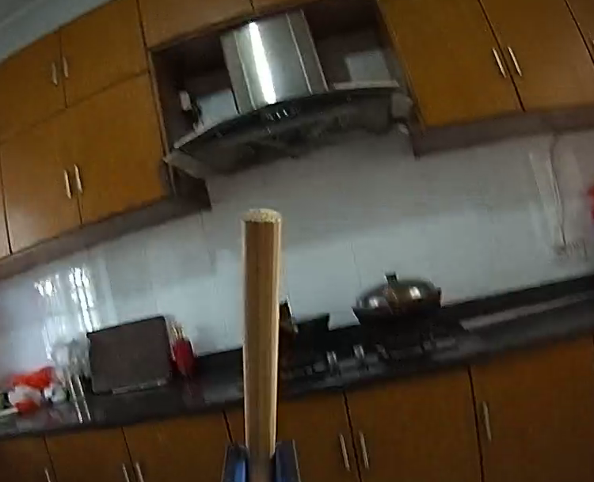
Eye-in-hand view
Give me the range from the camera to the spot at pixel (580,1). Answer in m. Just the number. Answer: 1.52
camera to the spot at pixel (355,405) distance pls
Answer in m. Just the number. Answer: 1.35
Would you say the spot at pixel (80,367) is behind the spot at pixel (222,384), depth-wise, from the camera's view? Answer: Yep
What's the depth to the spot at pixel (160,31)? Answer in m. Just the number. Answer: 1.79
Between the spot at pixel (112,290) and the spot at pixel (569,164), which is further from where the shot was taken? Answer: spot at pixel (112,290)
